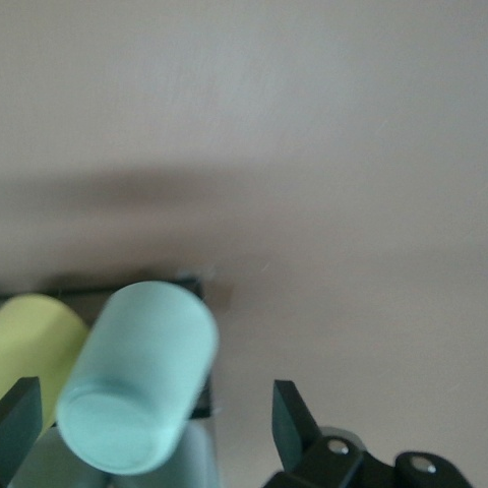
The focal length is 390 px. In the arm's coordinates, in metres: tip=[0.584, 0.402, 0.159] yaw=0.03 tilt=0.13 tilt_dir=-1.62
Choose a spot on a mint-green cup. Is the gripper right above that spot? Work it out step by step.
Mint-green cup: at (135, 391)
Spot straight below the gripper: (163, 358)
Offset right in the picture ~ -0.012 m
Offset up in the picture ~ -0.005 m
Picture right, in the arm's axes = (cos(yaw), sin(yaw)) = (cos(0.03), sin(0.03)) = (1.000, 0.030)
Picture up, in the arm's axes = (-sin(yaw), cos(yaw)) = (-0.030, 1.000)
Move = offset right * picture right + offset up * picture up = -0.012 * (1.000, 0.030) + (-0.005) * (-0.030, 1.000) = (-0.012, -0.005) m
New position = tip + move = (0.584, 0.402) + (-0.012, -0.005) = (0.572, 0.397) m
Distance to move = sqrt((-0.012)**2 + (-0.005)**2) = 0.013 m
Lined up (within 0.02 m)? 0.013 < 0.02, so yes
